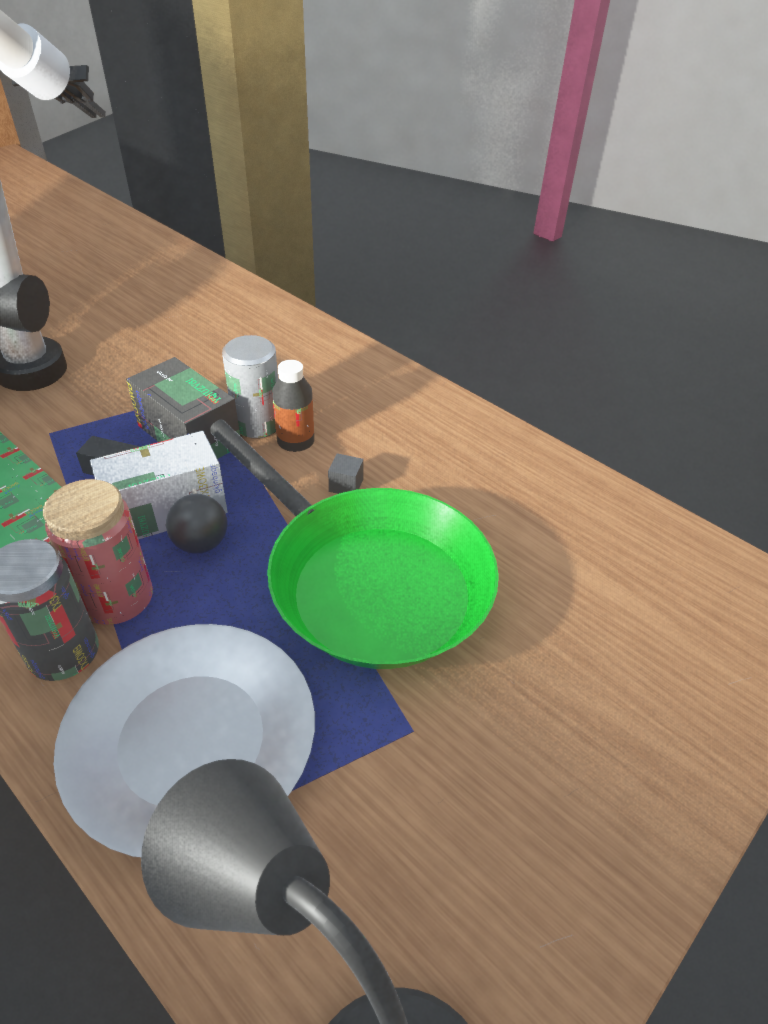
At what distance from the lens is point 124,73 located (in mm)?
2066

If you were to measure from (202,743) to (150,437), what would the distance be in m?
0.460

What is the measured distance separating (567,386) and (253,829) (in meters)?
2.126

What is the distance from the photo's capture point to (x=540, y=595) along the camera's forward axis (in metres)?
0.801

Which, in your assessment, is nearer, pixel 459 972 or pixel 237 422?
pixel 459 972

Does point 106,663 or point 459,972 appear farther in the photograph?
point 106,663

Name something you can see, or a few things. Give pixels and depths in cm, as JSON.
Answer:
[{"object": "jar", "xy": [99, 549], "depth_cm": 67.4}]

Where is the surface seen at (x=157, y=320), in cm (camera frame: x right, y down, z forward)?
(-36.6, -31.0, 118.2)

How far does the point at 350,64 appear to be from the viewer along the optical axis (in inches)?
133.37

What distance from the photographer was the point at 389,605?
77.8 cm

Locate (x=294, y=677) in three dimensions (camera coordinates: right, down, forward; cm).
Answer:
(-8.5, 15.7, 69.3)

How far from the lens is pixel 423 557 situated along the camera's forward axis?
32.59 inches

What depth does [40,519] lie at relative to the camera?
84.3 centimetres

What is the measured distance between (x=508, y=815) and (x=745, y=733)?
24.8 centimetres

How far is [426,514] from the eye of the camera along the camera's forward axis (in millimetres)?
842

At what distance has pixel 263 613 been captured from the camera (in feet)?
2.529

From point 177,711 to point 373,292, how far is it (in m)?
2.259

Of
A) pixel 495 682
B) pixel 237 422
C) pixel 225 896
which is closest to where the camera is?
pixel 225 896
